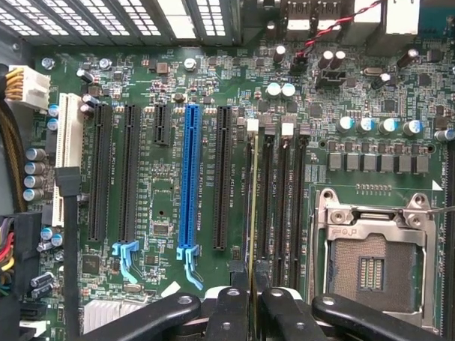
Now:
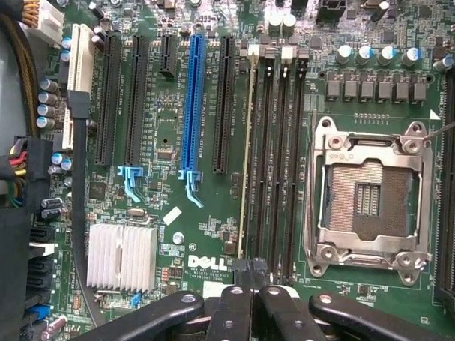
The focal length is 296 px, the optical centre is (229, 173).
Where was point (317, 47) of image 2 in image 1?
[317, 115]
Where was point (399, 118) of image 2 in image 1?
[402, 189]
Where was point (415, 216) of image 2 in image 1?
[420, 290]
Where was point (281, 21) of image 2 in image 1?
[280, 91]
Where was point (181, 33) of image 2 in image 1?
[175, 100]
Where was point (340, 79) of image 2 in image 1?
[342, 150]
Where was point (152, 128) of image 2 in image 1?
[147, 199]
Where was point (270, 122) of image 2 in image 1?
[271, 194]
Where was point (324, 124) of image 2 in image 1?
[325, 195]
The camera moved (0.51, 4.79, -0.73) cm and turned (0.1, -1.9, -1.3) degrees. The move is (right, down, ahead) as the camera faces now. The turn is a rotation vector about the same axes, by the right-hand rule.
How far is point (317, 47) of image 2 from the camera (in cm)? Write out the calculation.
Match in image 1: (317, 115)
Lens distortion: small
Without the rotation = (317, 115) rotated by (-0.1, 1.9, 1.3) degrees = (329, 117)
Parallax in y = 117 - 47 = 70 px
Pixels from centre = 117 - 173 = -56 px
Depth = (focal length × move down - pixels from centre × move ahead) / parallax = (296 × 4.79 - (-56) × (-0.73)) / 70 = (1417.84 - 40.88) / 70 = 1376.96 / 70 = 19.7 cm
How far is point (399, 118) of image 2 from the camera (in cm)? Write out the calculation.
Match in image 1: (402, 189)
Lens distortion: small
Without the rotation = (402, 189) rotated by (-0.1, 1.9, 1.3) degrees = (415, 194)
Parallax in y = 194 - 118 = 76 px
Pixels from centre = 194 - 173 = 21 px
Depth = (focal length × move down - pixels from centre × move ahead) / parallax = (296 × 4.79 - 21 × (-0.73)) / 76 = (1417.84 - (-15.33)) / 76 = 1433.17 / 76 = 18.9 cm
